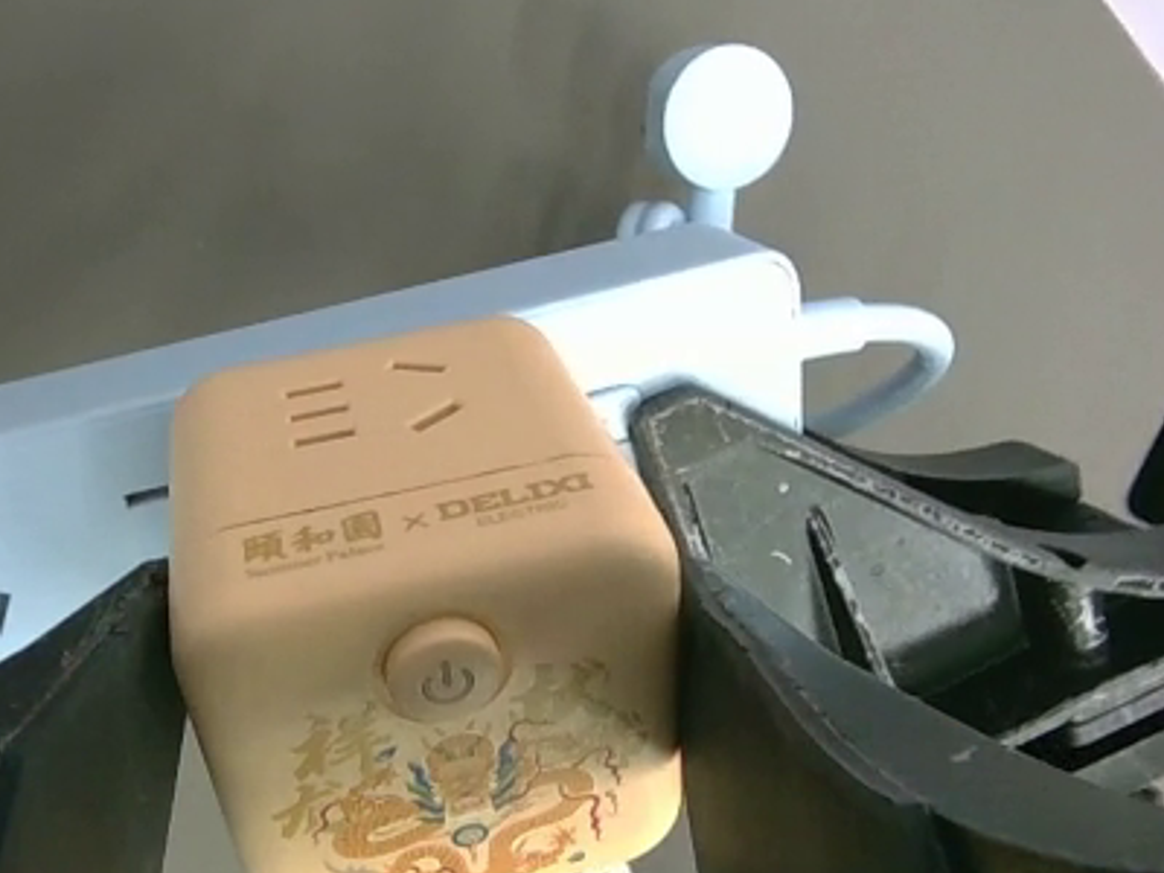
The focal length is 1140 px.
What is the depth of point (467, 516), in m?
0.125
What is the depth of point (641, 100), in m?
0.339
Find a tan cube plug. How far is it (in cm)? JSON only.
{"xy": [423, 560], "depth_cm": 12.1}
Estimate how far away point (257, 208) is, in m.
0.273
